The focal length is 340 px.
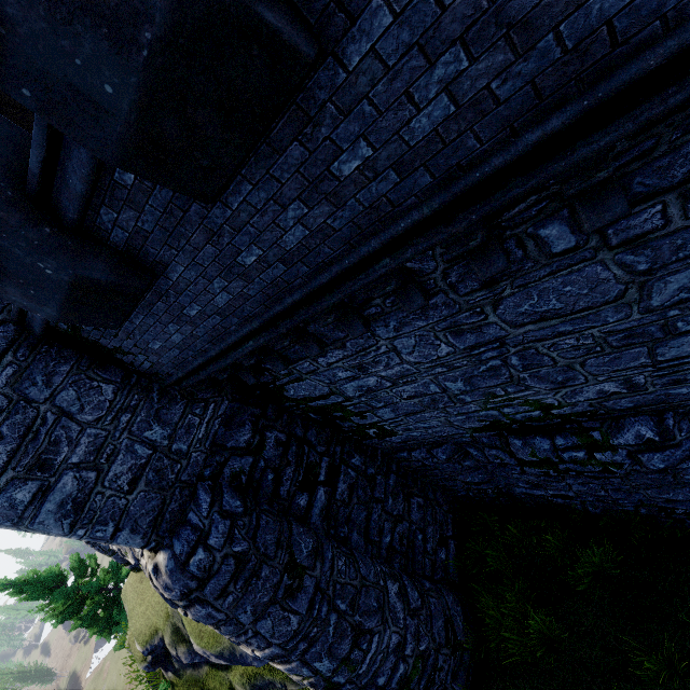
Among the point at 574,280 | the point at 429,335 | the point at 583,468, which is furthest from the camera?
the point at 583,468

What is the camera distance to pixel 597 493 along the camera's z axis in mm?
7812

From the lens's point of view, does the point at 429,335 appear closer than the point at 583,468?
Yes

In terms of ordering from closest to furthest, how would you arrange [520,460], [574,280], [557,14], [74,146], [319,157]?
[557,14], [319,157], [74,146], [574,280], [520,460]

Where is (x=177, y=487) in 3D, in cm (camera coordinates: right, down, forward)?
(-330, 282, 680)

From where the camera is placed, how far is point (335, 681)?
7.02m

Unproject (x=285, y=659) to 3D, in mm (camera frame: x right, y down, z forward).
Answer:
(-1188, 6241, 6852)

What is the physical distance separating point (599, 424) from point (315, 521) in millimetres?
6216

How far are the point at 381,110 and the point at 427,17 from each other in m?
0.50

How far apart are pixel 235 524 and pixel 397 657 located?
15.3 feet

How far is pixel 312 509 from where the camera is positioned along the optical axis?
8.02 m

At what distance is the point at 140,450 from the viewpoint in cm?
654

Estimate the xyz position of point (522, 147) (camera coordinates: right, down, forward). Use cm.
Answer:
(116, -129, 225)

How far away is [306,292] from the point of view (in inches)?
150

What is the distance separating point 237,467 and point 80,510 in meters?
2.66

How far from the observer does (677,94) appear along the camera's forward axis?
201 cm

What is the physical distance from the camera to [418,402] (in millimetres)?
7062

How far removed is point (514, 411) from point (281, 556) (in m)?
5.39

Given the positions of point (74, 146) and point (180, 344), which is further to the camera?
point (180, 344)

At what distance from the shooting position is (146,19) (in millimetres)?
1609

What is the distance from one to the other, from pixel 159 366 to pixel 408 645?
7.93 meters

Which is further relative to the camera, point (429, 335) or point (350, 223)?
point (429, 335)

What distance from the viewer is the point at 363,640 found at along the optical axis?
23.3 ft
